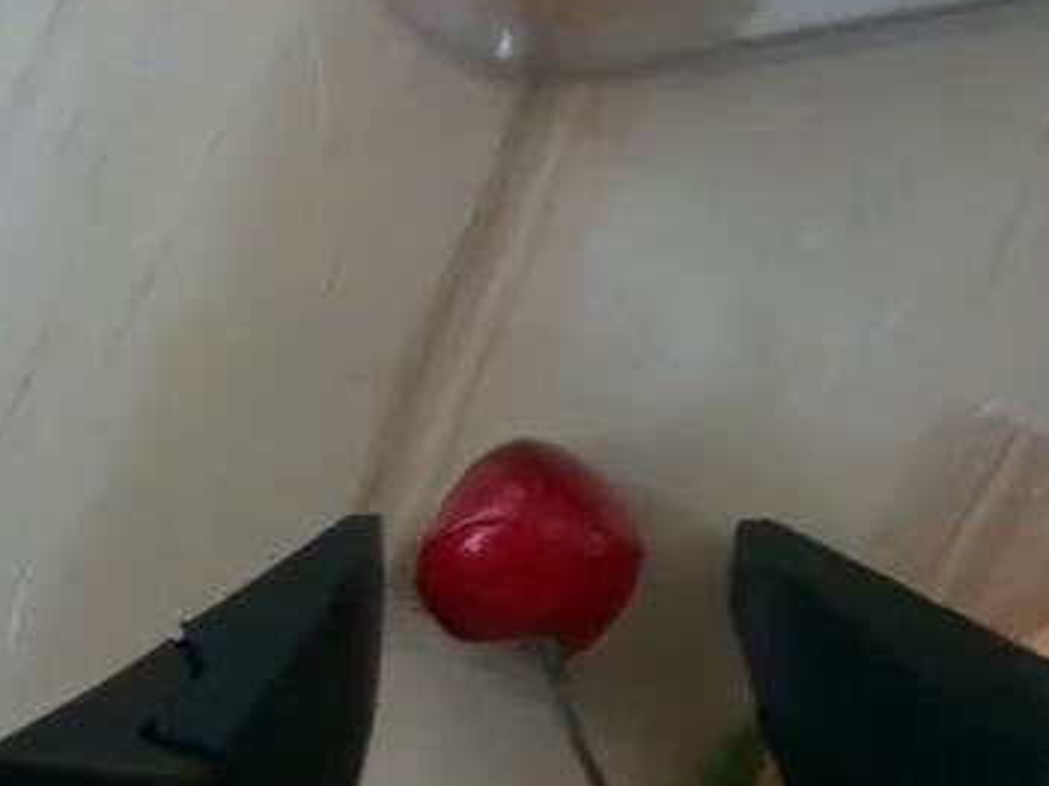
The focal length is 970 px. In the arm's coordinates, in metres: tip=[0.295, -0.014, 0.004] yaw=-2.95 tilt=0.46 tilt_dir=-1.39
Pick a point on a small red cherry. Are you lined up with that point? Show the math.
Small red cherry: at (525, 552)
Where the gripper would land: (562, 559)
Error right in the image ≈ -0.005 m
Error up in the image ≈ 0.001 m
Image right, in the arm's axes = (cos(yaw), sin(yaw)) = (cos(-2.95), sin(-2.95)) = (-0.982, -0.190)
Image up, in the arm's axes = (-sin(yaw), cos(yaw)) = (0.190, -0.982)
Move = error right * image right + error up * image up = -0.005 * (-0.982, -0.190) + 0.001 * (0.190, -0.982) = (0.005, 0.000) m
Target = tip + move = (0.295, -0.014) + (0.005, 0.000) = (0.300, -0.014) m
Length of the move = sqrt(0.005^2 + 0.000^2) = 0.005 m
Lined up (within 0.02 m)? 0.005 < 0.02, so yes
